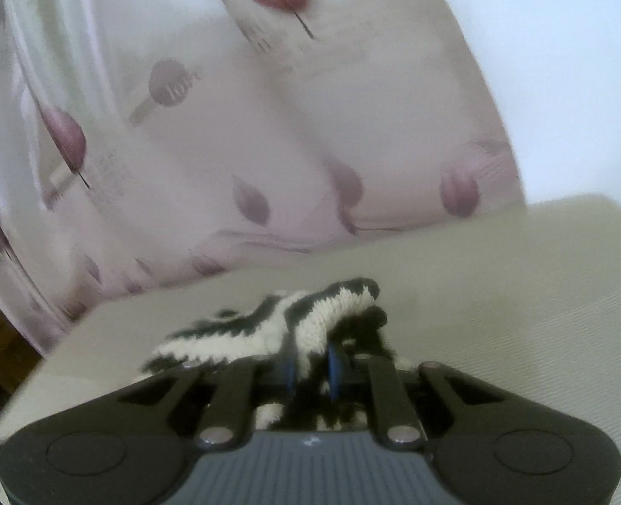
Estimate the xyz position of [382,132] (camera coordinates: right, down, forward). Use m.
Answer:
(0.080, -0.136, 0.334)

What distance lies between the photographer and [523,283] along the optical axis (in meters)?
0.256

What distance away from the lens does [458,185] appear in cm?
36.0

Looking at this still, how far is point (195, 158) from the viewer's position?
397 millimetres

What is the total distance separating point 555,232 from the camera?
0.294m

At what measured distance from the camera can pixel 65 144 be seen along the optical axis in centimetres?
40.2

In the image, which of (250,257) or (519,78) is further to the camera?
(250,257)

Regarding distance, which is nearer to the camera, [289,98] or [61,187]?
[289,98]

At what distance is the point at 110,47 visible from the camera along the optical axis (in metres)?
0.328

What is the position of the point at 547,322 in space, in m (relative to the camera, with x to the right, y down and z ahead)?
(0.196, 0.056, 0.204)

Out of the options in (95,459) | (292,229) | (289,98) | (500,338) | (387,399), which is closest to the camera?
(95,459)

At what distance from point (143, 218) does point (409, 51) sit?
0.446 metres

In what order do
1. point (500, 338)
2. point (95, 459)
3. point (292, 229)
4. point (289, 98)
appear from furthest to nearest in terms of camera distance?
point (292, 229)
point (289, 98)
point (500, 338)
point (95, 459)

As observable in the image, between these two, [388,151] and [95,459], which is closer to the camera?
[95,459]

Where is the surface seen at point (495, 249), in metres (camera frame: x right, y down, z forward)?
(0.213, -0.005, 0.321)

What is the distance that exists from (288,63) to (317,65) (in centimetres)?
3.3

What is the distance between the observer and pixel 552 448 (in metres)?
0.040

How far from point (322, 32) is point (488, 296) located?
319 millimetres

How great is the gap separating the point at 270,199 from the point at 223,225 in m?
0.087

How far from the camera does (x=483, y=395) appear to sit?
64mm

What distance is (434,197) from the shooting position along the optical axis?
37.2 centimetres

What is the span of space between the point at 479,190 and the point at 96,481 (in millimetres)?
429

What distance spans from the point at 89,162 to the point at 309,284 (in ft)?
1.385
